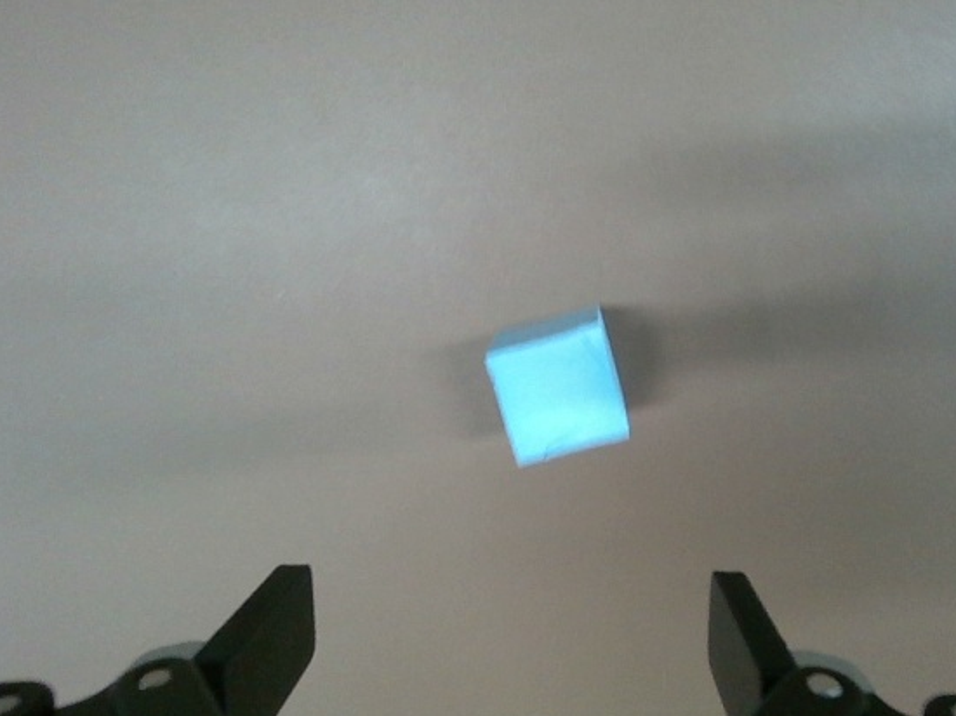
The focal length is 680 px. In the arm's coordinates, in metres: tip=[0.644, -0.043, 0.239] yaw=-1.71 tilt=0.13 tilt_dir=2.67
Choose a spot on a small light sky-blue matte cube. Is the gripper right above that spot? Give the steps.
Small light sky-blue matte cube: at (551, 369)
Where the gripper would land: (548, 409)
Offset right in the image ≈ 0.002 m
Offset up in the image ≈ 0.020 m
Image right, in the arm's axes = (cos(yaw), sin(yaw)) = (cos(-1.71), sin(-1.71)) = (-0.139, -0.990)
Image up, in the arm's axes = (-sin(yaw), cos(yaw)) = (0.990, -0.139)
Move = offset right × image right + offset up × image up = 0.002 × (-0.139, -0.990) + 0.020 × (0.990, -0.139) = (0.020, -0.005) m
Target = tip + move = (0.644, -0.043) + (0.020, -0.005) = (0.664, -0.048) m
Distance to move = √(0.020² + (-0.005)²) = 0.021 m
Lined up (within 0.02 m)? 0.021 ≥ 0.02, so no
